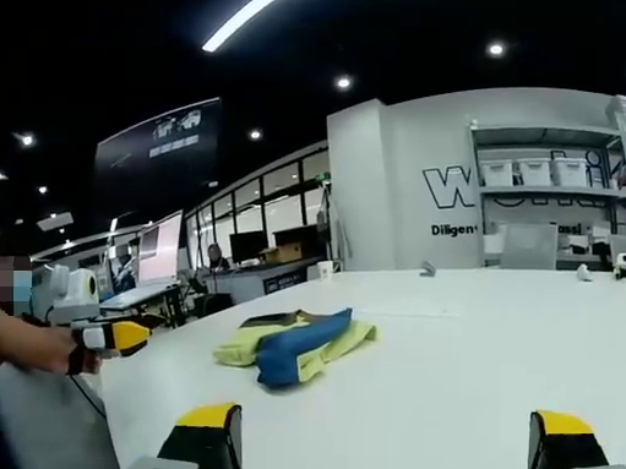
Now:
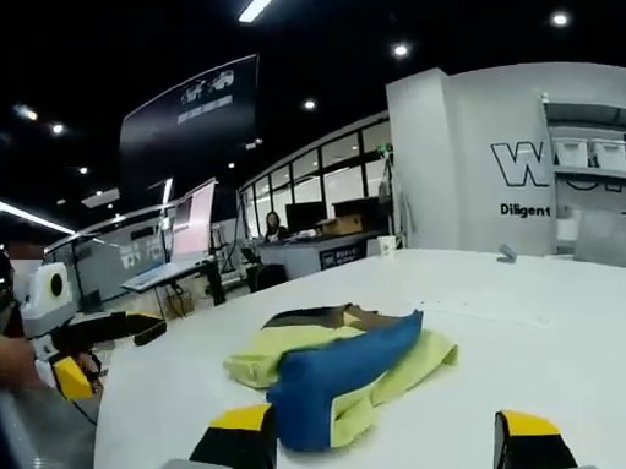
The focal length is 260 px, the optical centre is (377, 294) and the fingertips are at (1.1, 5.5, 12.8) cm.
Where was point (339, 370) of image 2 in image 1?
[300, 340]
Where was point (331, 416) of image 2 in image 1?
[297, 365]
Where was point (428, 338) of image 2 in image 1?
[355, 325]
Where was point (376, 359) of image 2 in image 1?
[323, 334]
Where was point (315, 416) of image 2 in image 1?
[287, 366]
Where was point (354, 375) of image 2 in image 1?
[309, 342]
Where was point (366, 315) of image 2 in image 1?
[312, 316]
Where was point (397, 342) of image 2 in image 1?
[335, 326]
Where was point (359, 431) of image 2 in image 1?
[314, 372]
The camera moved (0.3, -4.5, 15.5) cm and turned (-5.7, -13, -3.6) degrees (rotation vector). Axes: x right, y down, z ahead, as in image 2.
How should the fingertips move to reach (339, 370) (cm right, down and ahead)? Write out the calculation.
Match in image 1: (300, 340)
Lens distortion: small
Without the rotation = (300, 340) rotated by (5.7, 13, 3.6) degrees = (360, 309)
Shift in y = 309 - 370 = -61 px
Pixels from centre = 309 - 294 = 15 px
Depth = (focal length · move down - pixels from centre · move ahead) / shift = (260 · (-4.5) - 15 · 15.5) / (-61) = (-1170 - 232.5) / (-61) = -1402.5 / (-61) = 23.0 cm
Right of the camera ≈ -3.4 cm
Down from the camera ≈ 7.0 cm
From the fingertips = (right, down, depth) - fingertips = (-3.4, 7.0, 23.0) - (1.1, 5.5, 12.8) = (-4.5, 1.5, 10.2) cm
Would closing now pinch that exact spot? no
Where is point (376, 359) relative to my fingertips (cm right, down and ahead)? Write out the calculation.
Match in image 1: (323, 334)
Lens distortion: small
Without the rotation = (323, 334) rotated by (5.7, 13, 3.6) degrees = (381, 306)
Shift in y = 306 - 359 = -53 px
Pixels from centre = 306 - 294 = 12 px
Depth = (focal length · move down - pixels from centre · move ahead) / shift = (260 · (-4.5) - 12 · 15.5) / (-53) = (-1170 - 186) / (-53) = -1356 / (-53) = 25.6 cm
Right of the camera = (x - centre x) · depth / focal length = (376 - 377) · 25.6 / 260 = -0.1 cm
Down from the camera = (y - centre y) · depth / focal length = (359 - 294) · 25.6 / 260 = 6.4 cm
From the fingertips = (right, down, depth) - fingertips = (-0.1, 6.4, 25.6) - (1.1, 5.5, 12.8) = (-1.2, 0.9, 12.8) cm
Would closing now pinch that exact spot? no
